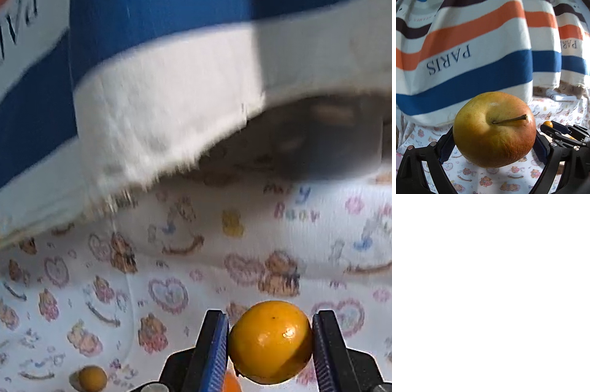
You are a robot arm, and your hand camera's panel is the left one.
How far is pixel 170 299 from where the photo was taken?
0.952 feet

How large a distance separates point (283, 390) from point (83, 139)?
0.212 meters

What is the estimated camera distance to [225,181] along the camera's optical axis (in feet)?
0.822

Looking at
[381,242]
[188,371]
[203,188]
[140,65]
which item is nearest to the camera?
[188,371]

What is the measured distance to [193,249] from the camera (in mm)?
262

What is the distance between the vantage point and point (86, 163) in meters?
0.148

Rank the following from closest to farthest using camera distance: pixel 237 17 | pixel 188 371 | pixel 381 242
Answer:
1. pixel 188 371
2. pixel 237 17
3. pixel 381 242

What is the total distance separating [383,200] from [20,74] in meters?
0.252

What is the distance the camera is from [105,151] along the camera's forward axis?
139 mm

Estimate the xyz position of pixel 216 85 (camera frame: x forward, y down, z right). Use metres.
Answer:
(0.152, -0.046, 0.007)

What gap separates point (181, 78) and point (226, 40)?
0.111 ft

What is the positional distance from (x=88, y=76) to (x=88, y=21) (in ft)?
0.075

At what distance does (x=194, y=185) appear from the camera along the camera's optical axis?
256 mm

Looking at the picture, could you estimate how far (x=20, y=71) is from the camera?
0.781 feet

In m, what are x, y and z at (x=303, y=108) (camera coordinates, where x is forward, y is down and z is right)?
(0.215, -0.053, 0.063)

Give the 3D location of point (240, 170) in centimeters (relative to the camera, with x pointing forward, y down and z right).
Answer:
(26.2, -1.8, 3.1)

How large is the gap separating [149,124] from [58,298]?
0.278 metres

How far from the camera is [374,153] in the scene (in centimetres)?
22.1

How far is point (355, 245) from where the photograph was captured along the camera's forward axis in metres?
0.204

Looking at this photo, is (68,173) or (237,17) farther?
(68,173)

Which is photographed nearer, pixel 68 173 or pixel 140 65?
pixel 140 65

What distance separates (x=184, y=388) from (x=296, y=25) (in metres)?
0.166

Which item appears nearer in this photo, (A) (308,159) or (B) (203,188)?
(A) (308,159)
